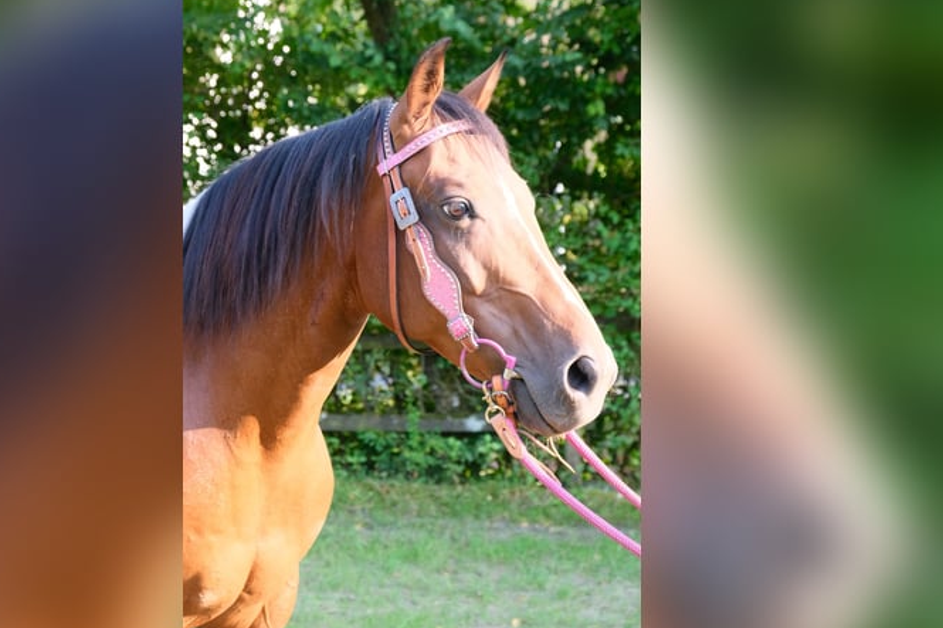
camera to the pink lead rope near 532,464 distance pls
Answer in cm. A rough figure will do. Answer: 232 cm.
